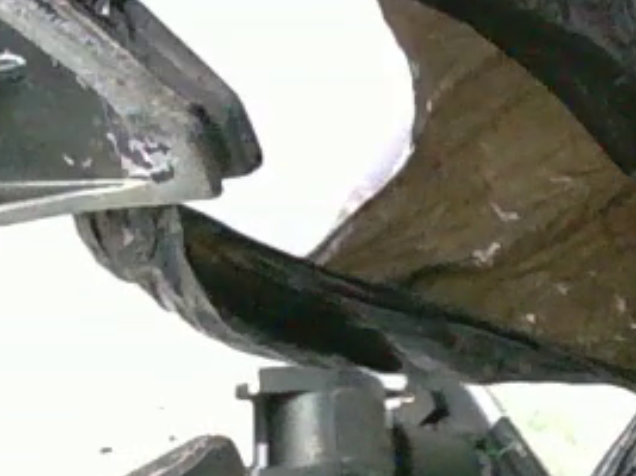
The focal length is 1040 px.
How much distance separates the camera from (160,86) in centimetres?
15.9

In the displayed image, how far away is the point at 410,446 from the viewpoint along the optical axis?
55.0 centimetres

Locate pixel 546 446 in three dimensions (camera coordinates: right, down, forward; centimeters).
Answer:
(12.6, 11.5, 55.4)

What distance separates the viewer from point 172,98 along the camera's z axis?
159mm

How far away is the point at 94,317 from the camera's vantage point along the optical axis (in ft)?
2.631

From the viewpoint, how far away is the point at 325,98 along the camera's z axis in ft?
2.543

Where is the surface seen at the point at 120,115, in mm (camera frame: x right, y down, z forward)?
(-28, -18, 167)

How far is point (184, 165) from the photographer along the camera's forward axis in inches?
6.43

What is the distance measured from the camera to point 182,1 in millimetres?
720

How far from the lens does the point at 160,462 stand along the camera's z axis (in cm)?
13.4

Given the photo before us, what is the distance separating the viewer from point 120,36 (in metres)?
0.164

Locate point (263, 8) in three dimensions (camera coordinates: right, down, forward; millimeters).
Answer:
(-32, -153, 733)
